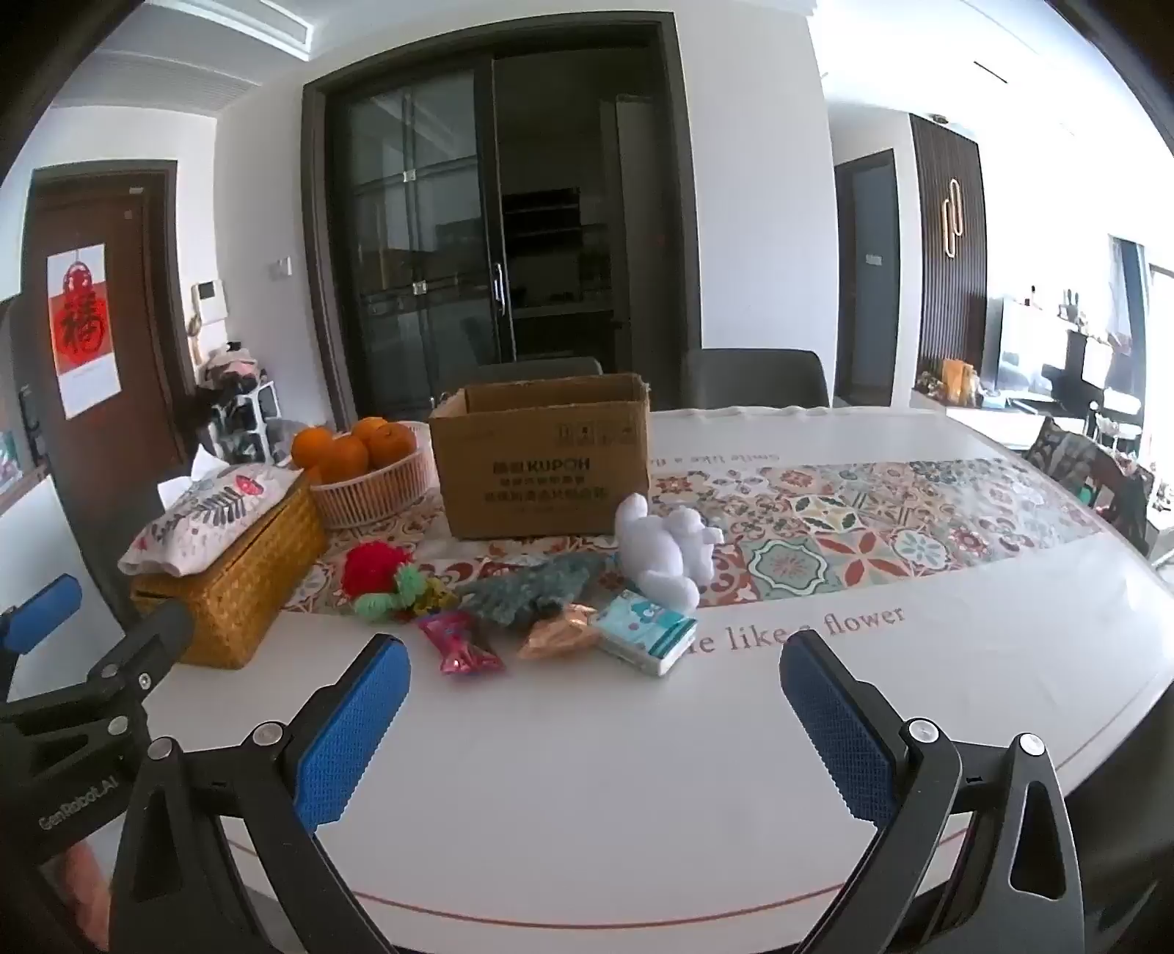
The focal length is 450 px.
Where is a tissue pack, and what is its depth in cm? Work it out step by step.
Position in the image: (646, 633)
Opposite edges: (601, 610), (685, 652)
Size in the image = sqrt((685 - 601)**2 + (652 - 610)**2) = 94 px
True size ~ 7.5 cm
Distance from the camera = focal length * true size / size in the image = 450 * 7.5 / 94 = 35.9 cm
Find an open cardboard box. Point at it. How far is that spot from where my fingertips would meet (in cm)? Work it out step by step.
Where the fingertips would meet: pixel (597, 630), depth ~ 12.9 cm
Open cardboard box: pixel (540, 456), depth ~ 46.2 cm
Forward = object depth - fingertip depth = 46.2 - 12.9 = 33.3 cm
Right of the fingertips ~ -5.6 cm
Down from the fingertips ~ -8.7 cm
Distance = sqrt(forward**2 + right**2 + down**2) = sqrt(33.3**2 + (-5.6)**2 + (-8.7)**2) = 34.9 cm
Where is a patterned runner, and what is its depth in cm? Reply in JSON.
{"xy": [881, 529], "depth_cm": 47.2}
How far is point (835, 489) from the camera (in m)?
0.57
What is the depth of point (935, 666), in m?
0.29
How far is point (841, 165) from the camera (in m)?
2.46
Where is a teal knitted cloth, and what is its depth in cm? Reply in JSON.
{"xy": [533, 584], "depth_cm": 37.2}
